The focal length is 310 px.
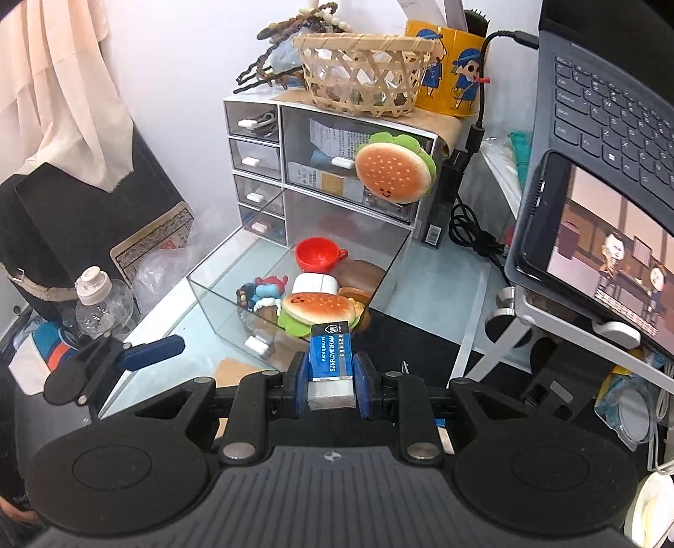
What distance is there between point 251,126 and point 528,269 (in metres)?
0.274

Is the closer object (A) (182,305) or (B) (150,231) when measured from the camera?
(A) (182,305)

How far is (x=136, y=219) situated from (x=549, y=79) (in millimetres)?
810

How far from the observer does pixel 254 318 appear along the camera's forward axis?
21.9cm

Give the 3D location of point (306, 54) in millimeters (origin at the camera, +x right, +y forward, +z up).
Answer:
(-20, 195, 179)

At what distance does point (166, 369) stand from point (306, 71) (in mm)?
306

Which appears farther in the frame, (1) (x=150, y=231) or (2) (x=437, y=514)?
(1) (x=150, y=231)

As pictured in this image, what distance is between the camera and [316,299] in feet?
0.725

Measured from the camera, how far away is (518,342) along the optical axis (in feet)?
0.557

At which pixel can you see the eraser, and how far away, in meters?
(330, 352), 0.131 meters

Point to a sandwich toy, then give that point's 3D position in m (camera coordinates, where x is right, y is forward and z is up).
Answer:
[319,308], at (-0.009, 0.211, -0.016)

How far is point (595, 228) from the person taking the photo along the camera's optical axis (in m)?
0.124

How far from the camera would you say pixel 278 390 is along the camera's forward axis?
0.300 feet

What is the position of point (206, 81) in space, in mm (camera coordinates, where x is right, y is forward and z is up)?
(-228, 445, 366)

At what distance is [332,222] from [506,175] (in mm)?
185

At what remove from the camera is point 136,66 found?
1.538 feet

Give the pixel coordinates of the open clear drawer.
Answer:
[219, 291]

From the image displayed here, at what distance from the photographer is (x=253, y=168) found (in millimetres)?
326

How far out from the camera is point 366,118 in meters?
0.228

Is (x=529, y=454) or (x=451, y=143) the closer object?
(x=529, y=454)
